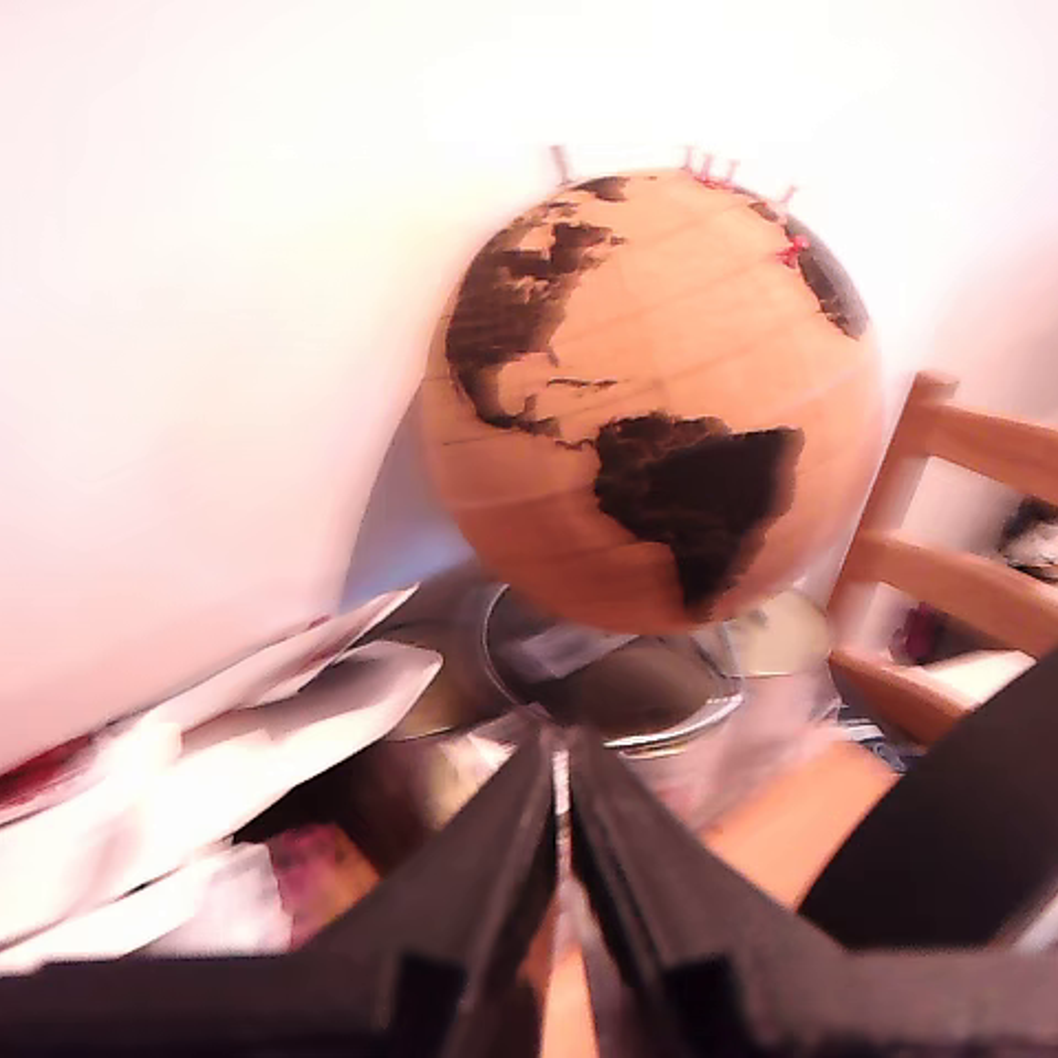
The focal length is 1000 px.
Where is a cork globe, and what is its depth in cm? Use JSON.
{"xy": [655, 395], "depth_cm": 43.5}
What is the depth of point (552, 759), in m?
0.119
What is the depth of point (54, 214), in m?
0.432
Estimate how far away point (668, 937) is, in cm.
8.0
